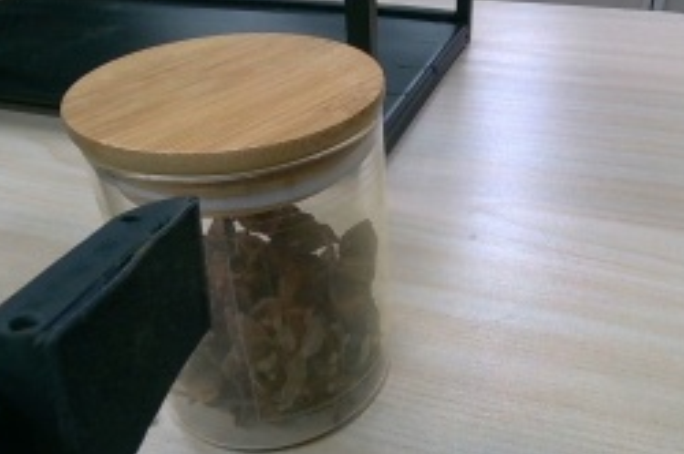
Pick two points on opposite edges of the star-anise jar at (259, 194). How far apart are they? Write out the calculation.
True span ≈ 10.3 cm
Endpoints: (201, 39), (344, 421)
Span in pixels = √((344 − 201)² + (421 − 39)²) = 408 px
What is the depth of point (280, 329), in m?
0.13
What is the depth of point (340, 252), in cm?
12.8
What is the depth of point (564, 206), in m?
0.24
